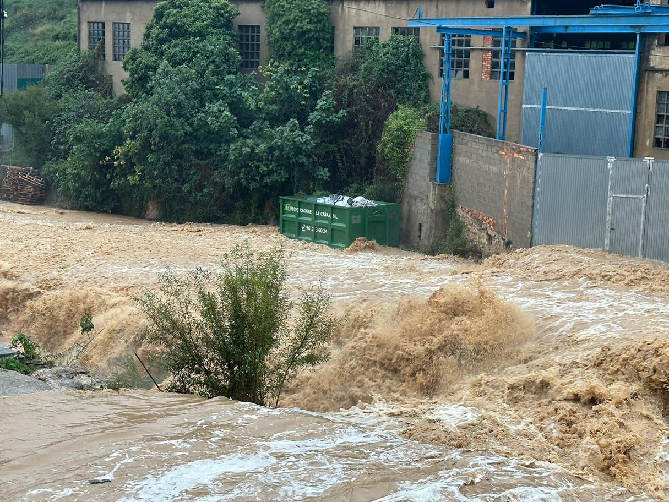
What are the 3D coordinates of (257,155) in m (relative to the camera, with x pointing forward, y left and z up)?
(31.97, 2.44, 3.05)

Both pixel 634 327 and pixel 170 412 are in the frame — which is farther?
pixel 634 327

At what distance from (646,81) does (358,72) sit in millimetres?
10063

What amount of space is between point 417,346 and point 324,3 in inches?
774

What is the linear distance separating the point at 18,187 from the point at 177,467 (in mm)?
28586

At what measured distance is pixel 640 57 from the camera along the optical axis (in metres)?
25.7

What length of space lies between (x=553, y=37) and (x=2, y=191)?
21869 mm

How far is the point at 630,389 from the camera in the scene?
1411 cm

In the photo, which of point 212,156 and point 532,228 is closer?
point 532,228

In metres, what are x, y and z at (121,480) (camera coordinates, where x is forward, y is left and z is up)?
(11.55, 2.44, -2.63)

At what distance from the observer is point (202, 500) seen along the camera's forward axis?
36.2 ft

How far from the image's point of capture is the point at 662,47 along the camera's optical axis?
2565cm

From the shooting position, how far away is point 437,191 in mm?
27656

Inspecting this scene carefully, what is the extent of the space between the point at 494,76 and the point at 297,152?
21.8 feet

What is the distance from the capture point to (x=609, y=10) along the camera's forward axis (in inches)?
944

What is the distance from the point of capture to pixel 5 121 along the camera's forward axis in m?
39.4

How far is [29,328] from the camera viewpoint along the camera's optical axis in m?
21.9

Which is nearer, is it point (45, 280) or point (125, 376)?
point (125, 376)

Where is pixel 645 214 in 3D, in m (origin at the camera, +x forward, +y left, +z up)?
(21.34, -6.66, 0.78)

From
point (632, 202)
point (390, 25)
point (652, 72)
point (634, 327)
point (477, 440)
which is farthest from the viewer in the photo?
point (390, 25)

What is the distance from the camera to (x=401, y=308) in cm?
1885

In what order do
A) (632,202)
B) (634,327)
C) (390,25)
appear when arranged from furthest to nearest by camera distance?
(390,25), (632,202), (634,327)

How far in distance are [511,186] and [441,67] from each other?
8.04 metres
